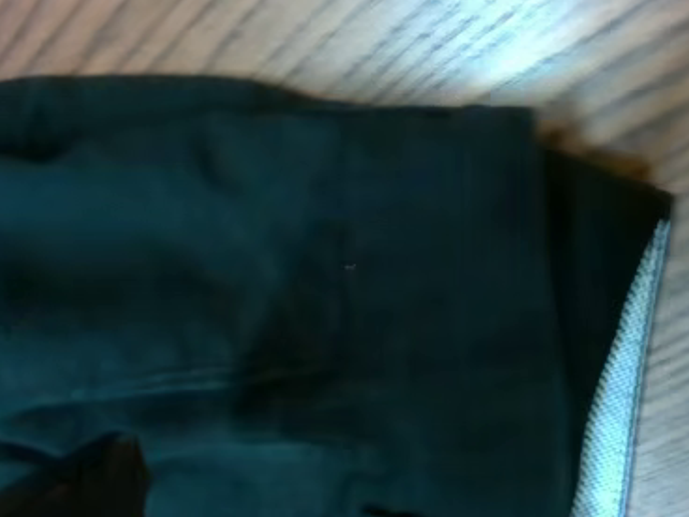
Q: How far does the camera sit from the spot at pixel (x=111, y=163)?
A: 198 mm
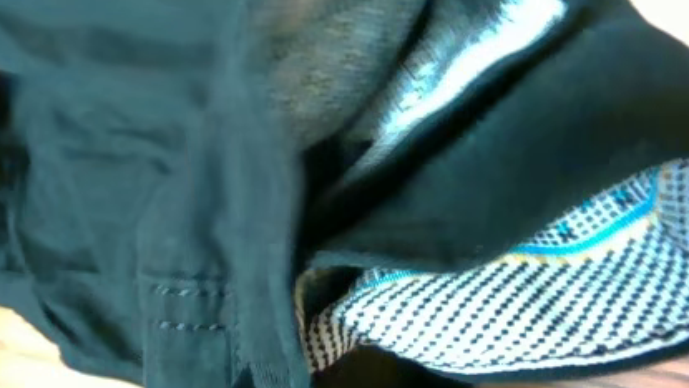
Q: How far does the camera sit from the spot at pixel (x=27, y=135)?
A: 330 mm
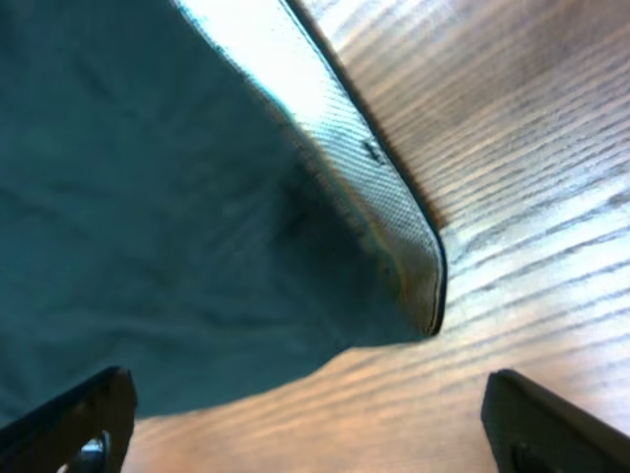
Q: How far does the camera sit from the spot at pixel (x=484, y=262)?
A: 156 mm
